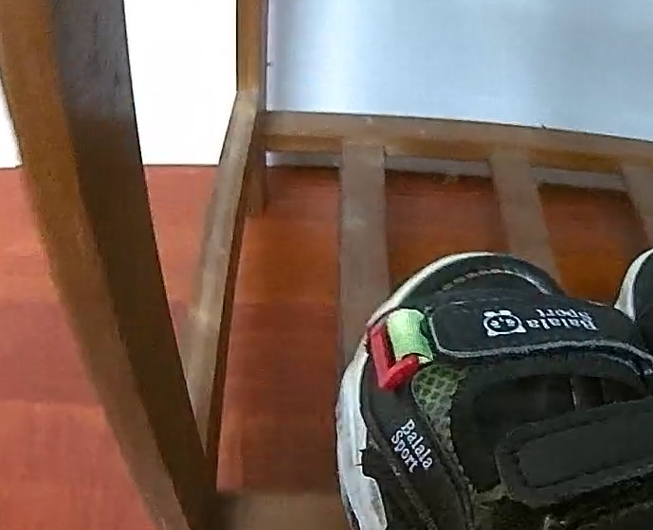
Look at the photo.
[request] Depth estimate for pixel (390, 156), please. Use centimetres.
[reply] 34.6 cm
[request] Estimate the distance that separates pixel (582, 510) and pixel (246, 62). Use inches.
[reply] 10.2 in
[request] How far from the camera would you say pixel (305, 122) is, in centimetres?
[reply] 34.8 cm
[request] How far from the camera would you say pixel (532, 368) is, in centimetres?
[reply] 13.6 cm
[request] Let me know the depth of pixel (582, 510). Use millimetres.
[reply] 101 mm
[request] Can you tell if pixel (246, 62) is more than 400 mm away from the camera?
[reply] no
